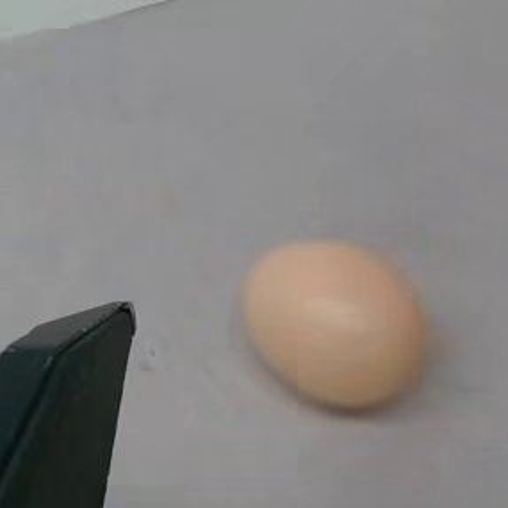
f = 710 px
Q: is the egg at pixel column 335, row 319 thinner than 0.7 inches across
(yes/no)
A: No
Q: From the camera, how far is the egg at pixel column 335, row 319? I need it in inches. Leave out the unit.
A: 6.5
